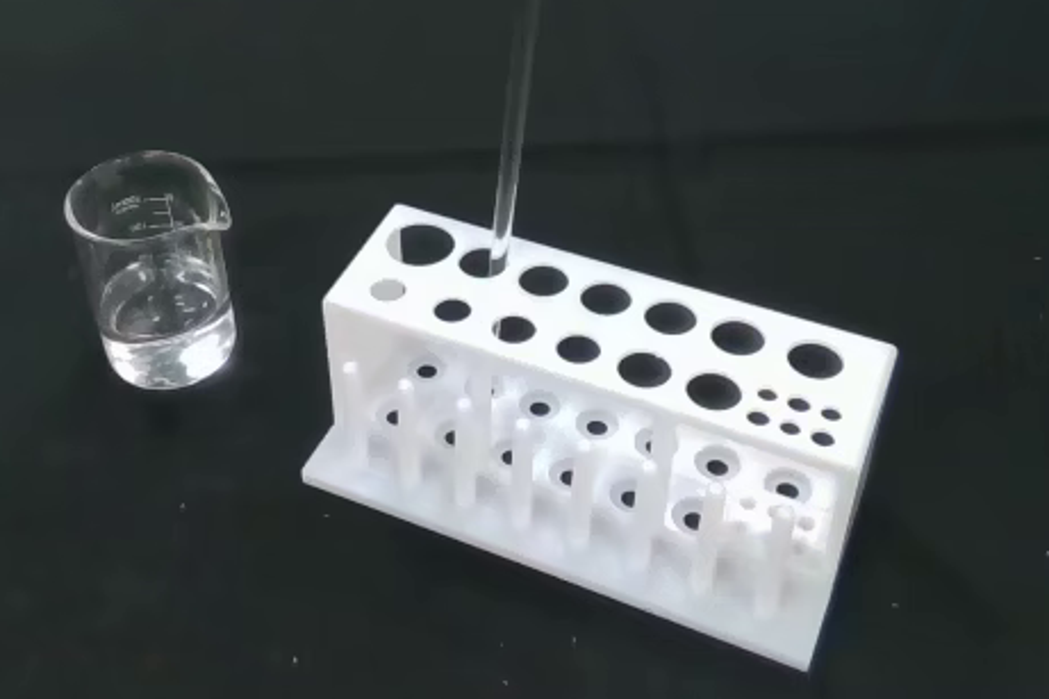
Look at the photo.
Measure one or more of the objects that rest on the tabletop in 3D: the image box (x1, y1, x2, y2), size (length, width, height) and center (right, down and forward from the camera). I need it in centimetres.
white test tube rack: [303, 207, 897, 669], [22.4, 9.8, 8.8], [2.6, 3.0, 60.3] cm
glass beaker: [64, 150, 237, 389], [7.1, 6.8, 9.8], [-17.5, -3.7, 65.5] cm

